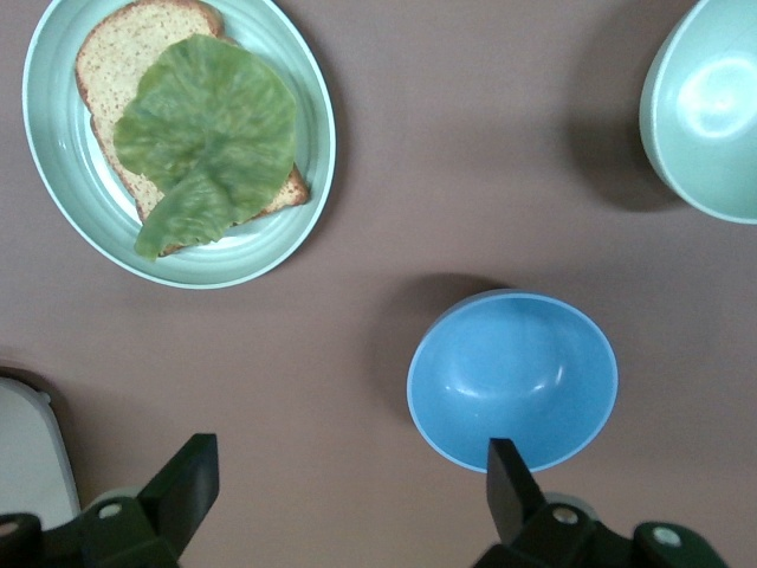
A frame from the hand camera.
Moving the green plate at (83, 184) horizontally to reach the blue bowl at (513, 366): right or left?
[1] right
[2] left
[1]
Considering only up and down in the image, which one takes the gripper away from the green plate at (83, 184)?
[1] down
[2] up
[1]
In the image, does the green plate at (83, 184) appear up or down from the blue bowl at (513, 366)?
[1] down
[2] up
[2]
